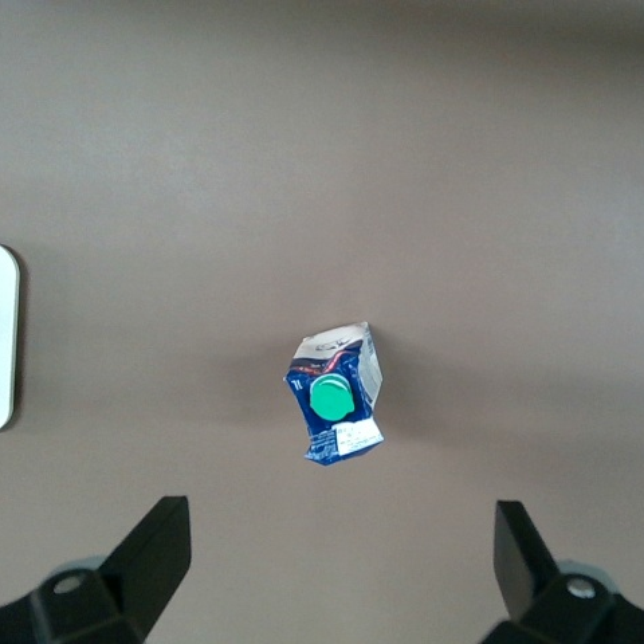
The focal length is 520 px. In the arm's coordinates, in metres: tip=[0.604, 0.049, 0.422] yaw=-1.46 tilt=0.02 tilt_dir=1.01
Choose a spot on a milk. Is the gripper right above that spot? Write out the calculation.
Milk: pixel (336, 395)
Spot straight below the gripper: (373, 344)
Gap right in the image ≈ -0.025 m
Gap up in the image ≈ -0.016 m
Image right, in the arm's axes = (cos(yaw), sin(yaw)) = (cos(-1.46), sin(-1.46)) = (0.111, -0.994)
Image up, in the arm's axes = (-sin(yaw), cos(yaw)) = (0.994, 0.111)
Move = gap right * image right + gap up * image up = -0.025 * (0.111, -0.994) + (-0.016) * (0.994, 0.111) = (-0.019, 0.023) m
Goal = tip + move = (0.604, 0.049) + (-0.019, 0.023) = (0.585, 0.072) m
Length of the move = sqrt((-0.019)^2 + 0.023^2) = 0.030 m
Lined up (within 0.02 m)? 0.030 >= 0.02, so no
